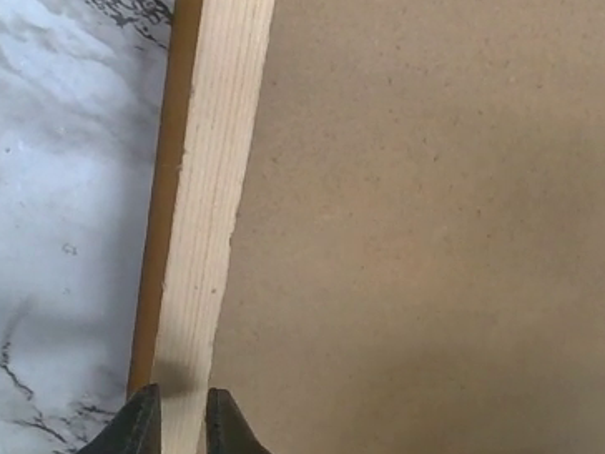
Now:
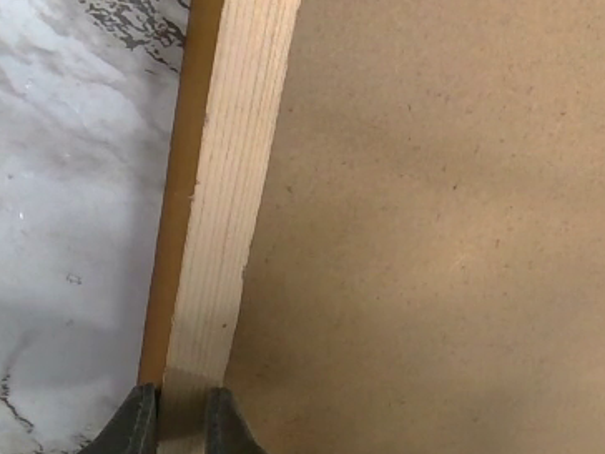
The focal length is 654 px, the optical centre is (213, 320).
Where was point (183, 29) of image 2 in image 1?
[170, 6]
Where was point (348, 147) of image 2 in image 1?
[330, 119]
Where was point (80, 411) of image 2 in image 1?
[78, 379]
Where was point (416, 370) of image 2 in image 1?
[402, 338]
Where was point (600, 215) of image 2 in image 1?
[579, 187]
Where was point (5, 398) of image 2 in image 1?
[6, 365]
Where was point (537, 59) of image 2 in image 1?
[513, 33]
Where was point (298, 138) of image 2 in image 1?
[282, 111]
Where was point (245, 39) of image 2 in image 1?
[228, 14]
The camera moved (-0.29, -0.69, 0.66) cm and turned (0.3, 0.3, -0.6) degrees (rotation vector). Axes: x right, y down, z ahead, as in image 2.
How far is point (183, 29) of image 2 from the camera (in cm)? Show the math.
Same point in image 1: (170, 6)
Lens distortion: small
Without the rotation = (170, 6) rotated by (-0.3, -0.3, 0.6) degrees = (170, 10)
Parallax in y = 10 - 29 = -19 px
Pixels from centre = 10 - 320 = -310 px
Depth = (focal length * move down - pixels from centre * move ahead) / parallax = (654 * (-0.69) - (-310) * 0.66) / (-19) = (-451.26 - (-204.6)) / (-19) = -246.66 / (-19) = 13.0 cm
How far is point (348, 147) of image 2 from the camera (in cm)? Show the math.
Same point in image 1: (330, 119)
Lens distortion: small
Without the rotation = (330, 119) rotated by (-0.3, -0.3, 0.6) degrees = (328, 124)
Parallax in y = 124 - 147 = -23 px
Pixels from centre = 124 - 320 = -196 px
Depth = (focal length * move down - pixels from centre * move ahead) / parallax = (654 * (-0.69) - (-196) * 0.66) / (-23) = (-451.26 - (-129.36)) / (-23) = -321.9 / (-23) = 14.0 cm
